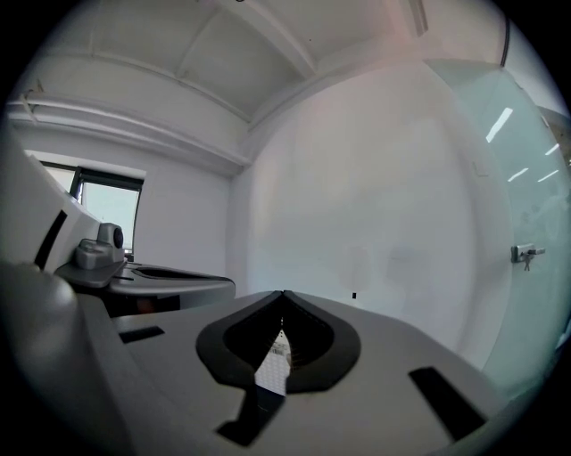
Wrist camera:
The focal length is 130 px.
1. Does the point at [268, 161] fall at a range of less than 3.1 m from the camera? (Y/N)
Y.
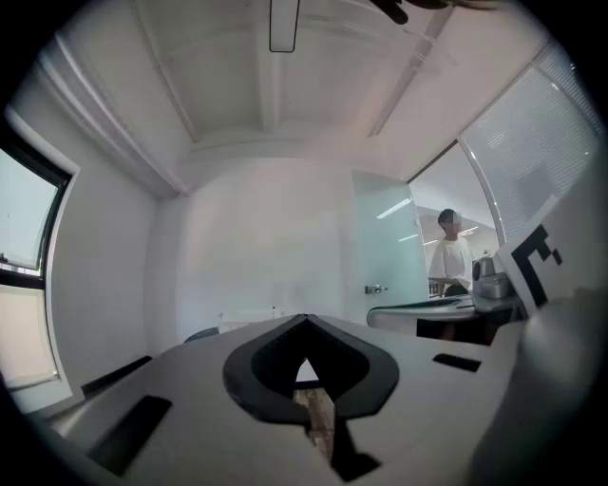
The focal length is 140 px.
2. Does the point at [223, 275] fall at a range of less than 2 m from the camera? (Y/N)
Y.
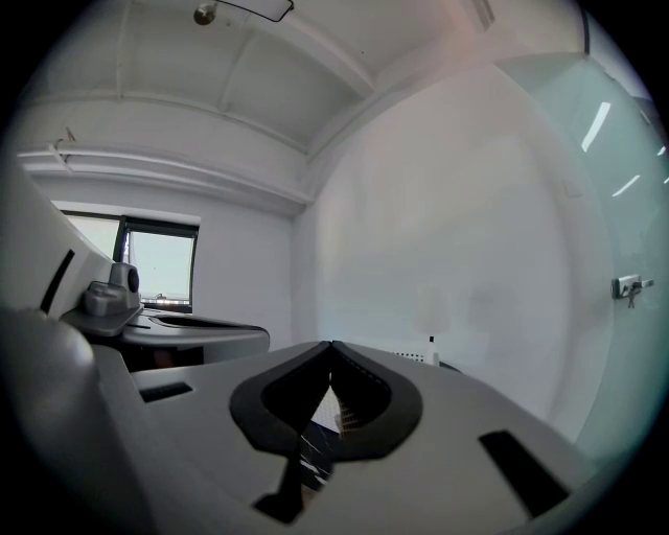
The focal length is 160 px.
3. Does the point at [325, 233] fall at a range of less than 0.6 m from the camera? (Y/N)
N.
